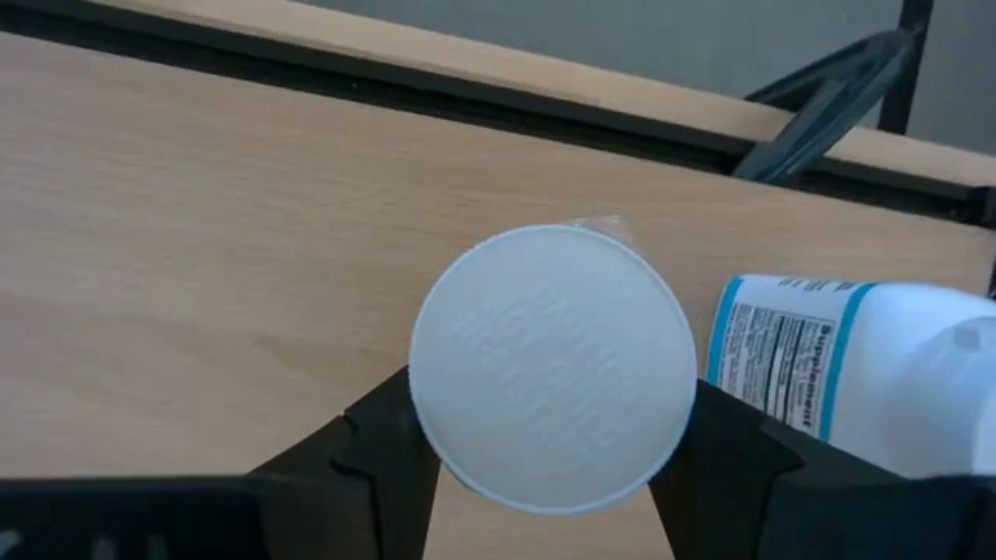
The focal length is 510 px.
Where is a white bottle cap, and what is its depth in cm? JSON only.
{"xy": [551, 360], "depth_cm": 7.9}
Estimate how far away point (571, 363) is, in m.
0.08
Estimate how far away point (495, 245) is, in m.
0.08
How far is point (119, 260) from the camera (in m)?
0.15
